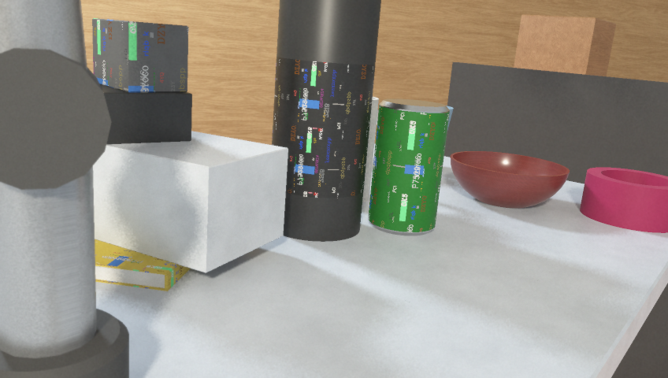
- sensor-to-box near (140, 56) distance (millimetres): 428
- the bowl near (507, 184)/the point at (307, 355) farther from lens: bowl near (507, 184)
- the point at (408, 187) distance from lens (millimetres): 542
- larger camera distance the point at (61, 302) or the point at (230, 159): point at (230, 159)
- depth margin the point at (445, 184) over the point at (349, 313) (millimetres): 387
